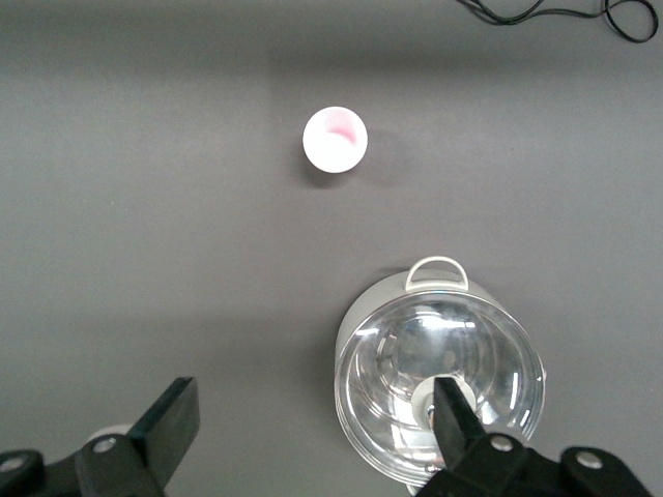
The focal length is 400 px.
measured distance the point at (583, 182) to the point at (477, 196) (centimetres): 14.6
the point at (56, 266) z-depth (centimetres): 60.0
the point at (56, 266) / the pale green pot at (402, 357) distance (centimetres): 53.2
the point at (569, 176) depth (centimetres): 54.8
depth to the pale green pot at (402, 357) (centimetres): 56.2
